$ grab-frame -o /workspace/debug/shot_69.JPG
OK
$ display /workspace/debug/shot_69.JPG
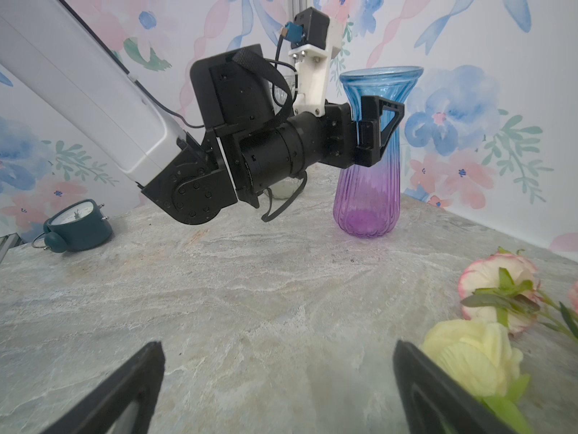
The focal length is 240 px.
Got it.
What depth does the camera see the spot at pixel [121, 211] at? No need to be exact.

570 millimetres.

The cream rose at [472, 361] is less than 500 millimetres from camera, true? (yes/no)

Yes.

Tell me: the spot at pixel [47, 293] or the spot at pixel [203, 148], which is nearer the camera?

The spot at pixel [203, 148].

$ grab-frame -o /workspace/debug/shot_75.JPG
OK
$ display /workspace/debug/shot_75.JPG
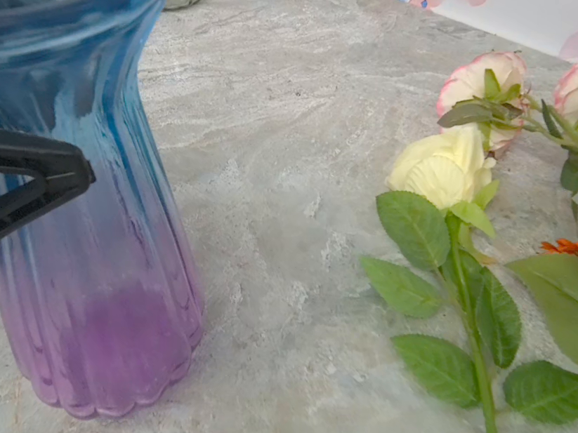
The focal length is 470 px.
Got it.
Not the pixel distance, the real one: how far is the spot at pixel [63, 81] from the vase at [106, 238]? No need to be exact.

72 millimetres.

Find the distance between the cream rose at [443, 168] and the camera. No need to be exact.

339 millimetres.

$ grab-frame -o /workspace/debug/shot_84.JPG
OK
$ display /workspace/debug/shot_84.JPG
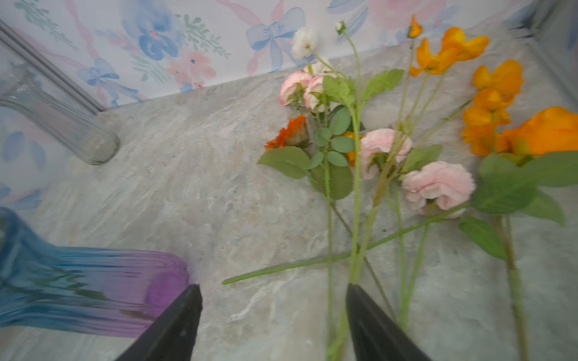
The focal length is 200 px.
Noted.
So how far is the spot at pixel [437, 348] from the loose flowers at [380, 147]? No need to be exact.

222 millimetres.

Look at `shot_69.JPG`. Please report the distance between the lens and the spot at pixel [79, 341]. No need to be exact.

274 millimetres.

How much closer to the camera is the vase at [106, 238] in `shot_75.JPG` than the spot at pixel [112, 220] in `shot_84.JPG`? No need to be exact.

263 millimetres.

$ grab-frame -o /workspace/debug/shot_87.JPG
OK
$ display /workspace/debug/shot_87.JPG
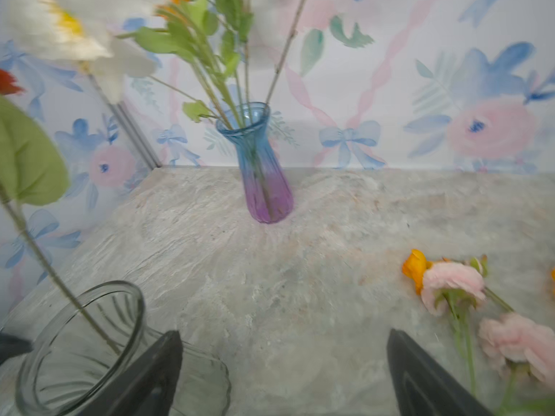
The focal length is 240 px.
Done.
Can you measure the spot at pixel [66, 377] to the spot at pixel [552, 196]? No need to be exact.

718 millimetres.

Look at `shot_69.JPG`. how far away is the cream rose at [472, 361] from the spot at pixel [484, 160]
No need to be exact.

334 millimetres.

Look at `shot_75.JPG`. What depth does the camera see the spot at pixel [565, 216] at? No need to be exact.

376 millimetres.

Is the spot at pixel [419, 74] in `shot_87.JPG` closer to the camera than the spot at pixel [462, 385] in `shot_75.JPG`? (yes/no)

No.

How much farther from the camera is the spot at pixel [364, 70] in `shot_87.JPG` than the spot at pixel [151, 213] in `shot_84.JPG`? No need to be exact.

64 millimetres.

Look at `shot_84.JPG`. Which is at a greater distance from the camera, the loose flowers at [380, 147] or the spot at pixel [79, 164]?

The spot at pixel [79, 164].

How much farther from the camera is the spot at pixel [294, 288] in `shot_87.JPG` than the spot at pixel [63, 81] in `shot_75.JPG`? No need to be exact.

304 millimetres.

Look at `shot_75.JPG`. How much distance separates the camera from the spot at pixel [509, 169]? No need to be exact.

405 millimetres.

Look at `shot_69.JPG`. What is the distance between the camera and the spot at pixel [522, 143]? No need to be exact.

370 millimetres.

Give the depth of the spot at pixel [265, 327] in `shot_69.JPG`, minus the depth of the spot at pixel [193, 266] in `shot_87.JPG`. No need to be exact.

-236 millimetres.

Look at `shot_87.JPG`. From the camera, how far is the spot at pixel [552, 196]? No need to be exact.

421 millimetres.

